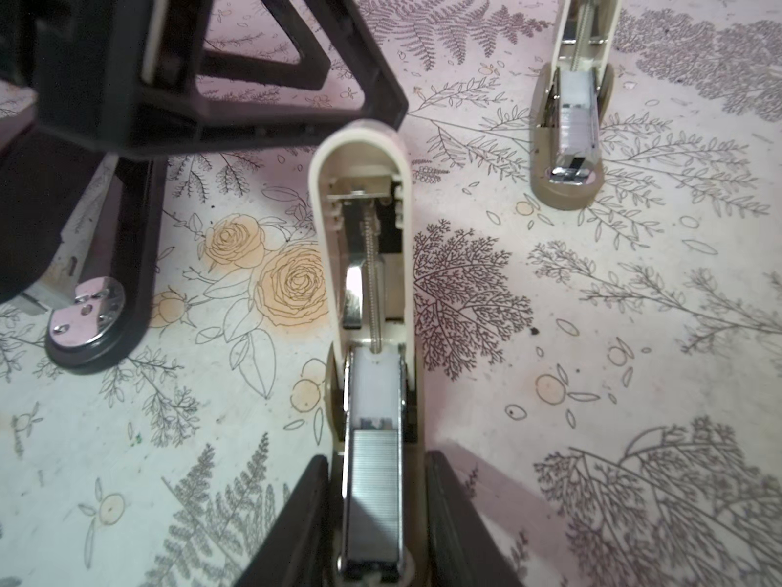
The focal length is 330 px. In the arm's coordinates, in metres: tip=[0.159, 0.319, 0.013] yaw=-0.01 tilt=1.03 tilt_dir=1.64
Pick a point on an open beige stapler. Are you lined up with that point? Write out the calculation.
Open beige stapler: pixel (371, 356)
Spot straight below the gripper: (374, 472)
Error right in the picture ~ 0.002 m
Error up in the picture ~ 0.026 m
Picture right, in the arm's axes = (cos(yaw), sin(yaw)) = (cos(-0.01), sin(-0.01)) = (1.000, -0.010)
Picture up, in the arm's axes = (-sin(yaw), cos(yaw)) = (0.010, 1.000)
Move = error right * picture right + error up * picture up = 0.002 * (1.000, -0.010) + 0.026 * (0.010, 1.000) = (0.002, 0.026) m
Goal = tip + move = (0.159, 0.319) + (0.002, 0.026) = (0.161, 0.345) m
Length of the move = sqrt(0.002**2 + 0.026**2) = 0.026 m
Lined up (within 0.02 m)? 0.026 >= 0.02, so no
